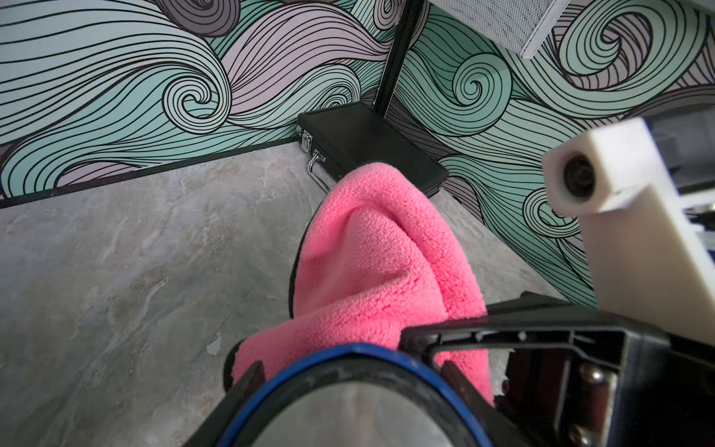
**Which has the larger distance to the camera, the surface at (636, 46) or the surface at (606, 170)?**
The surface at (636, 46)

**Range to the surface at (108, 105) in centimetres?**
~37.6 cm

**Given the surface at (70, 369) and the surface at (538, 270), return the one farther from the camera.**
The surface at (538, 270)

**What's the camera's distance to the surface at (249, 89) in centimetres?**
~49.7 cm

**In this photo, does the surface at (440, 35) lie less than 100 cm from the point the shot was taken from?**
Yes

